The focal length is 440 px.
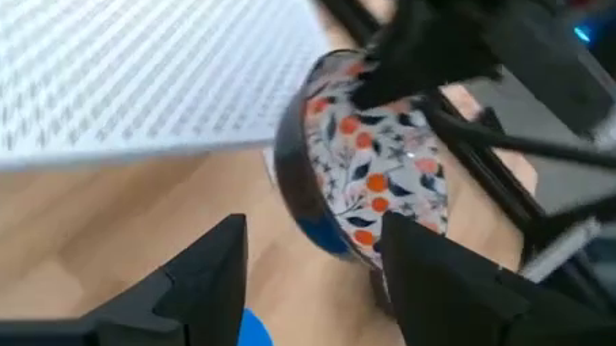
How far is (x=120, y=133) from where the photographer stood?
0.260 metres

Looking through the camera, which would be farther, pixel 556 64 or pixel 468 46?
pixel 468 46

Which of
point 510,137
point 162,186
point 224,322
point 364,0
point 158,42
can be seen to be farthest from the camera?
point 364,0

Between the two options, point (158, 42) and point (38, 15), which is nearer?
point (38, 15)

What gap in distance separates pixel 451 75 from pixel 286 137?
0.092m

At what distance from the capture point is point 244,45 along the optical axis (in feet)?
1.168

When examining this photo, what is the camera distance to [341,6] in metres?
0.704

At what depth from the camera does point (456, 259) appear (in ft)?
0.265

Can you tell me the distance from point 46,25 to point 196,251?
0.825ft

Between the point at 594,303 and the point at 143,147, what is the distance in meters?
0.813

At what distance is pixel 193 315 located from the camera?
0.060 meters

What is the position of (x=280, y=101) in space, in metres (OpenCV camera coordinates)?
(-0.023, -0.058, 0.353)

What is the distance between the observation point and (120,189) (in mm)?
385

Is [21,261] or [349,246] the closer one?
[349,246]

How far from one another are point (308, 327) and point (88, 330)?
43.5 centimetres

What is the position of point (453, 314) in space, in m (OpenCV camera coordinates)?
(0.024, 0.023, 0.075)

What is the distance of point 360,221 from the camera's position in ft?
0.864

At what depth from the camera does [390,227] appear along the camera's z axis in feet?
0.338

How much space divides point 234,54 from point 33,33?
0.142m

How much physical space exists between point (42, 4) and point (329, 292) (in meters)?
0.371

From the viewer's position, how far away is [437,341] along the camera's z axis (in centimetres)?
8.1

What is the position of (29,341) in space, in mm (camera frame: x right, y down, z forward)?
(-22, 13, 34)

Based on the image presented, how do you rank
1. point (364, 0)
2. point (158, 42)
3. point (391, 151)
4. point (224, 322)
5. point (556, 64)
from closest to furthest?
1. point (224, 322)
2. point (556, 64)
3. point (391, 151)
4. point (158, 42)
5. point (364, 0)
